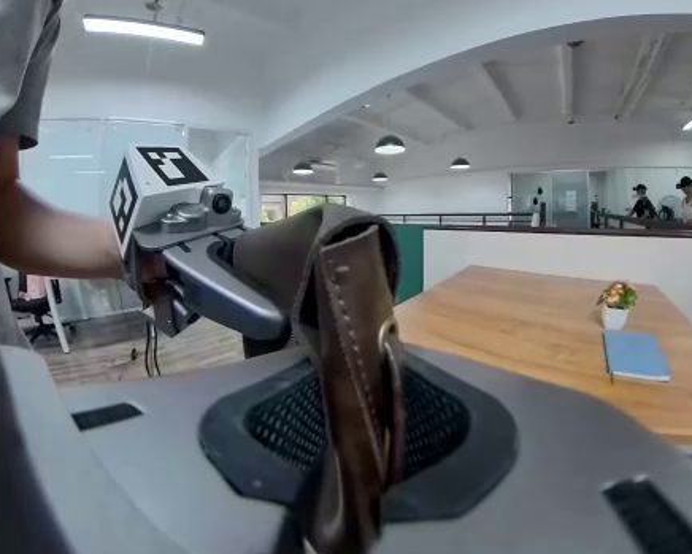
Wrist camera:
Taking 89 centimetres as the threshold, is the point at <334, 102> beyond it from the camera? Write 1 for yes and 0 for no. 1
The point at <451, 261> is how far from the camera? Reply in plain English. In this image, the depth of the point at <451, 261> is roughly 148.9 centimetres.
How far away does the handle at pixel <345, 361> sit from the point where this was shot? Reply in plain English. The image puts the handle at pixel <345, 361> at a depth of 9.5 centimetres.
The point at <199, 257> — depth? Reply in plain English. Along the camera's viewing axis, the point at <199, 257> is 15.6 centimetres out.
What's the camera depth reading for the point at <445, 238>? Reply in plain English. The point at <445, 238> appears at a camera distance of 148.6 centimetres.
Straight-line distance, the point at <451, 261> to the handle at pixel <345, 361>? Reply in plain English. Measured in 3D, the distance from the point at <451, 261> to the handle at pixel <345, 361> is 156.0 centimetres.
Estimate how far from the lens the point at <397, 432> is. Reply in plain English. The point at <397, 432> appears at a camera distance of 9.9 centimetres.
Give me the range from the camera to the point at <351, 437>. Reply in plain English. The distance between the lens and the point at <351, 437> is 10.2 centimetres.
